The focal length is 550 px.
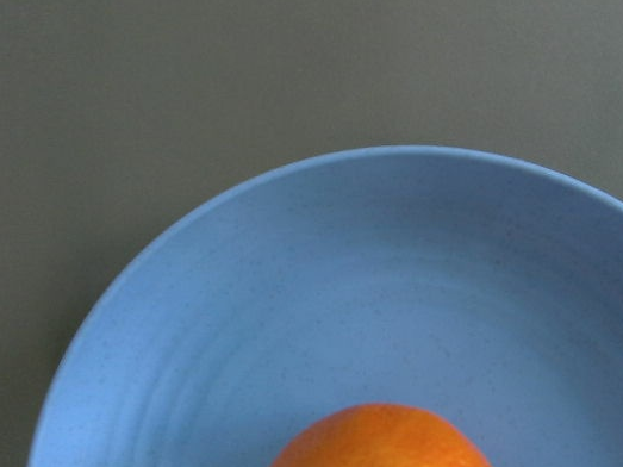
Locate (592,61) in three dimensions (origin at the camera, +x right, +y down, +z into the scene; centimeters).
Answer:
(9.3, -5.7, 17.8)

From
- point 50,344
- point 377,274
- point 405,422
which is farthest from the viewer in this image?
point 50,344

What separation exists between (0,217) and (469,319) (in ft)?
0.575

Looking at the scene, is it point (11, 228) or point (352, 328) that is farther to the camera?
point (11, 228)

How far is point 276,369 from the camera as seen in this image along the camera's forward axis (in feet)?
0.605

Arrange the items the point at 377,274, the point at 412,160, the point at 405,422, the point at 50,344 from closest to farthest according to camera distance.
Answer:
the point at 405,422 → the point at 412,160 → the point at 377,274 → the point at 50,344

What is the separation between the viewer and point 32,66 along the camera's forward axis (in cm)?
21.5

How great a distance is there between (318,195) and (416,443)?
0.076 m

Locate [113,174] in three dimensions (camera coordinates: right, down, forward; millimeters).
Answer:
(-72, -22, 206)

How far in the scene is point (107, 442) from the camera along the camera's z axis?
175mm

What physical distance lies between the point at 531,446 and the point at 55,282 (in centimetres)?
17.5

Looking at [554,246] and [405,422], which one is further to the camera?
[554,246]

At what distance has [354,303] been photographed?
0.180m

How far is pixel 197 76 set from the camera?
20.3cm

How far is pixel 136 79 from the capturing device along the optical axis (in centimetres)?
20.7

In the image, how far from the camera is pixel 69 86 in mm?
212

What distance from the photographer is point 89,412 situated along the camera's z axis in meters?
0.171

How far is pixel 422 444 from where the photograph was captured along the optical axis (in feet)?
0.405

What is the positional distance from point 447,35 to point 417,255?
0.077 m

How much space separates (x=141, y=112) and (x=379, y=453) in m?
0.148

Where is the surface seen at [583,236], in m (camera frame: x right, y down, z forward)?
(0.078, 0.001, 0.155)

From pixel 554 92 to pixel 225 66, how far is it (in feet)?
0.374

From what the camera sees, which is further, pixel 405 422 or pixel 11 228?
pixel 11 228
